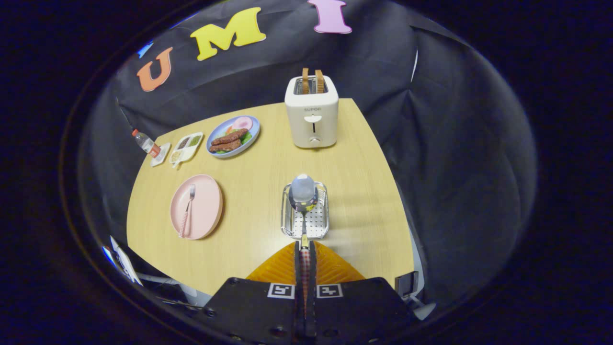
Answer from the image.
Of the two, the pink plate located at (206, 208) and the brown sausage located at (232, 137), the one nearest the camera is the pink plate.
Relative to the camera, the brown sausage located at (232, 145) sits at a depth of 41.8 centimeters.
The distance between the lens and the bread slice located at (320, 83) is 32.4 centimeters.
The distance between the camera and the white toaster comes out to 32.4 centimeters.
